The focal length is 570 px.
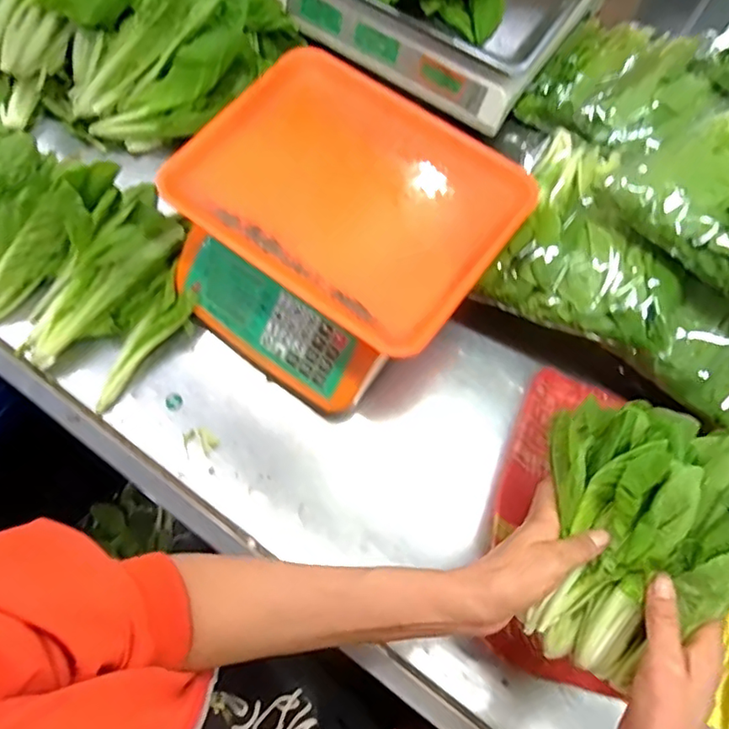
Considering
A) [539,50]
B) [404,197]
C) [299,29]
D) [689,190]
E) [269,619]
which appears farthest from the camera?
[299,29]

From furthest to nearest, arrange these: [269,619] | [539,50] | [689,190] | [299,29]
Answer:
[299,29], [539,50], [689,190], [269,619]

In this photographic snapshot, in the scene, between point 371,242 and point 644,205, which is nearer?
point 644,205

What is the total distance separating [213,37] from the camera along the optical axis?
0.631 meters

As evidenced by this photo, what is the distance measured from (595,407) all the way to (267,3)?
593 mm

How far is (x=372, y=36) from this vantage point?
2.190 feet

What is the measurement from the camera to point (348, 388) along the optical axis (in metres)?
0.543

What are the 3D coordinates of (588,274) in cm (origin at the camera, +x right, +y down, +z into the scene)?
(20.1, -8.1, 51.3)

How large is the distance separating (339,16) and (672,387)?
0.552 m

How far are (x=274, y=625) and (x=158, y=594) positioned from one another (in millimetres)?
76

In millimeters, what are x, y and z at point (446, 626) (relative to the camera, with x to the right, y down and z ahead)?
(53, 170, 371)

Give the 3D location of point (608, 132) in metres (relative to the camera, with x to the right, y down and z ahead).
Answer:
(0.256, -0.243, 0.601)

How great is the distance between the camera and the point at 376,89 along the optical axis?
1.859 ft

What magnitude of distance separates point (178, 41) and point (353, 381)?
0.437 meters

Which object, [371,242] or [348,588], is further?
[371,242]

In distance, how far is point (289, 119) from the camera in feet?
1.816

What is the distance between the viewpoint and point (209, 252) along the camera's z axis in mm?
566

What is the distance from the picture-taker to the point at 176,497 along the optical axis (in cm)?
54.3

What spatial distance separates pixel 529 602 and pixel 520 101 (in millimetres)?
577

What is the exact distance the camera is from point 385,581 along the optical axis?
37.9cm

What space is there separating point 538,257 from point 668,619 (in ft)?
1.026

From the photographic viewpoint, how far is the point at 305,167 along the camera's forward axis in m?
0.549

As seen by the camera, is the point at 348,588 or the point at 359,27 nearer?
the point at 348,588
